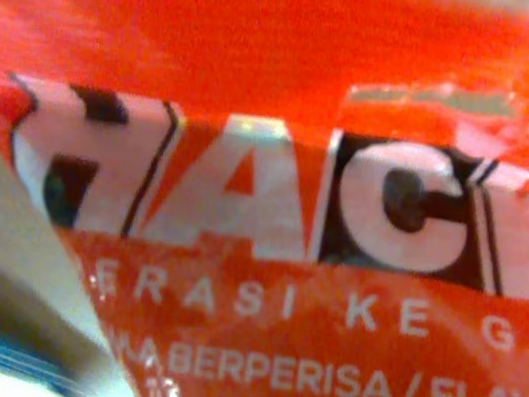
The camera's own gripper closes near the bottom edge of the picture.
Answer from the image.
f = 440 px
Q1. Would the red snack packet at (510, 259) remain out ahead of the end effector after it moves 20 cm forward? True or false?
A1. False.

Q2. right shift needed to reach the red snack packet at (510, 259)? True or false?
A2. True.

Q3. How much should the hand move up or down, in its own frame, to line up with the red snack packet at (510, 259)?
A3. 2.1 cm down.

